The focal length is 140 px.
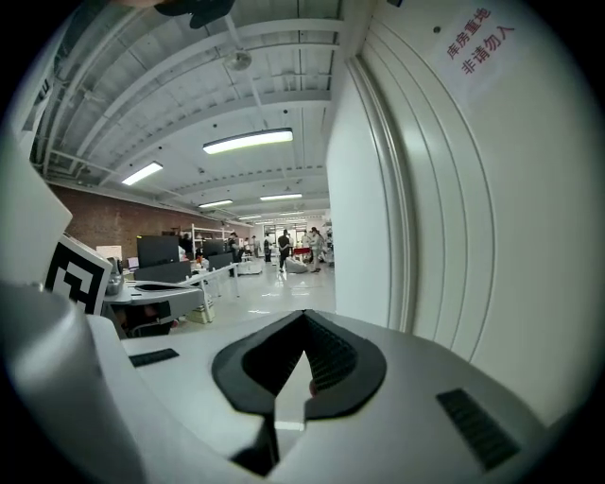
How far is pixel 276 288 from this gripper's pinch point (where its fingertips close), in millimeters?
3836

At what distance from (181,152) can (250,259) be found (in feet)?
10.489

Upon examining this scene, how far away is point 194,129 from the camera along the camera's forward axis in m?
1.504

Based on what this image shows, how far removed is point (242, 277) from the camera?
4598mm

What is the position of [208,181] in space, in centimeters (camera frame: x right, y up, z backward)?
(-260.9, 164.4, -340.8)

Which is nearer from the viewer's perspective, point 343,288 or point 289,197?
point 343,288

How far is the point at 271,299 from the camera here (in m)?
3.099

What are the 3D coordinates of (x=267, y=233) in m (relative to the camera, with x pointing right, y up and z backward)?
(-1.001, 0.175, -4.130)

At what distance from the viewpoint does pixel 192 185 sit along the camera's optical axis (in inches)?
136.24

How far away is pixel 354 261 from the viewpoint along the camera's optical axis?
108.2 centimetres

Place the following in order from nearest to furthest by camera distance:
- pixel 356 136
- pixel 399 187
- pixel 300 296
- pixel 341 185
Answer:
1. pixel 399 187
2. pixel 356 136
3. pixel 341 185
4. pixel 300 296

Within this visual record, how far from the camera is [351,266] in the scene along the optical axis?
3.871 ft

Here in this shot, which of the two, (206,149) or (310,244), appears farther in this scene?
(310,244)

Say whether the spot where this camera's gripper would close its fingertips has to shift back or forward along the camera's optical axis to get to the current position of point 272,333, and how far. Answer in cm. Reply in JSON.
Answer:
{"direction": "back", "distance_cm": 3.6}

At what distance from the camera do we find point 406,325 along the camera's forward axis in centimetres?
45.7

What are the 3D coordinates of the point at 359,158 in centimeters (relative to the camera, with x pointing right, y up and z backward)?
(36.1, 51.2, -79.0)

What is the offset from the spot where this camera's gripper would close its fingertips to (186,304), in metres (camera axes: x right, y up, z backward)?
(-0.133, -0.026, -0.031)

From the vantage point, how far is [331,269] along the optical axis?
193.74 inches

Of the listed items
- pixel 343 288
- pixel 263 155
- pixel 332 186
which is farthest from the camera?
pixel 263 155

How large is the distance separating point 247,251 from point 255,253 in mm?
260

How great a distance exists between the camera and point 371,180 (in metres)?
0.680

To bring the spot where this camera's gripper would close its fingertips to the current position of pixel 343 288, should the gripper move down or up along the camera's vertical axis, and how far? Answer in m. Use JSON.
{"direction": "down", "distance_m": 0.483}

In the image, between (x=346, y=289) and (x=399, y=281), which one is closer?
(x=399, y=281)

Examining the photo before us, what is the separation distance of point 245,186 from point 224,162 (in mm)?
1091

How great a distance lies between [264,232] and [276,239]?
1.417 feet

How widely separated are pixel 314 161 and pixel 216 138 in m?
2.073

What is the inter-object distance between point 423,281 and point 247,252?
164.06 inches
